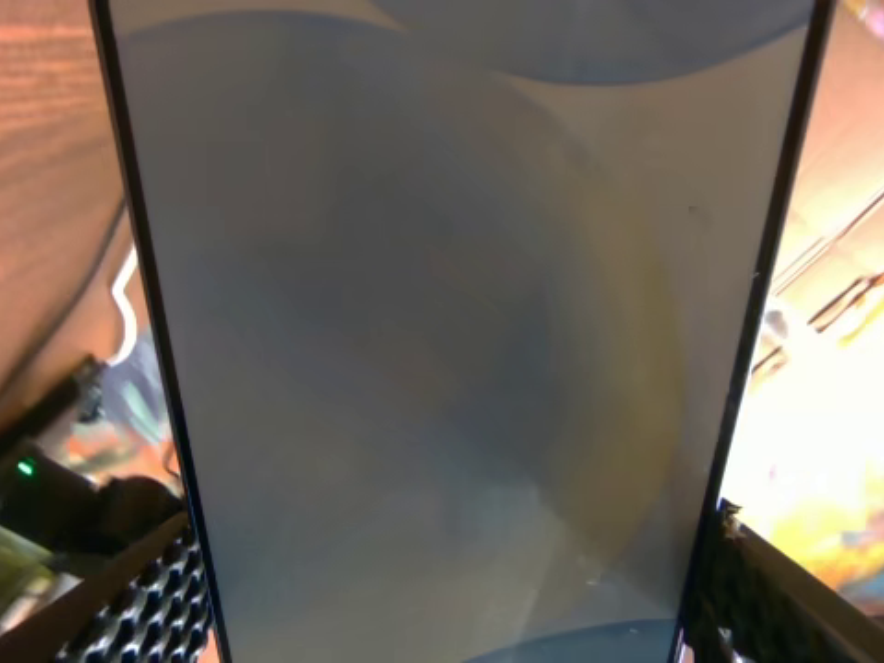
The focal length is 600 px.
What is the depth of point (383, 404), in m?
0.08
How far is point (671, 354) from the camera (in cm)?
7.6
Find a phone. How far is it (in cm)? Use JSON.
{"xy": [457, 186], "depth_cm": 6.9}
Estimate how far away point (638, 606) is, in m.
0.09
